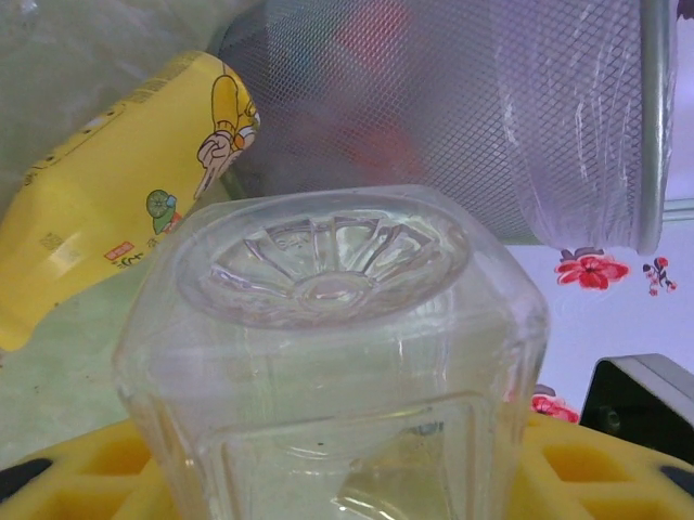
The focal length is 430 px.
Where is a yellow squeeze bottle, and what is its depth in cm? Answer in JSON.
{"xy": [94, 205], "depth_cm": 19.4}
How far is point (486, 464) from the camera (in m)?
0.063
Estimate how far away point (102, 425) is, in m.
0.252
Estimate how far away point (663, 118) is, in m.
0.172
